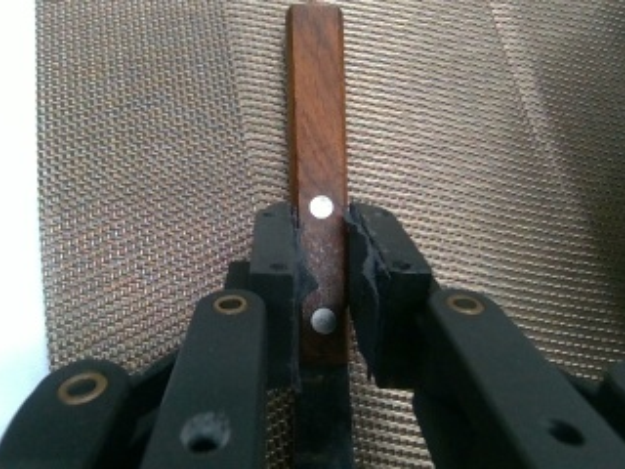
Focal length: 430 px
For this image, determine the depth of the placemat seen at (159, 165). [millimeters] 115
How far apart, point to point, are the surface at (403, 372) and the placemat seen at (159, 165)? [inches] 3.2
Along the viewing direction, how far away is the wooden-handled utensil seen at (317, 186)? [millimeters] 98
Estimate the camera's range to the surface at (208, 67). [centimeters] 12.4
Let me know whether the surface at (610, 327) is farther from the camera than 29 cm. No
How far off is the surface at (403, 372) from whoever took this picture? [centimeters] 8.2
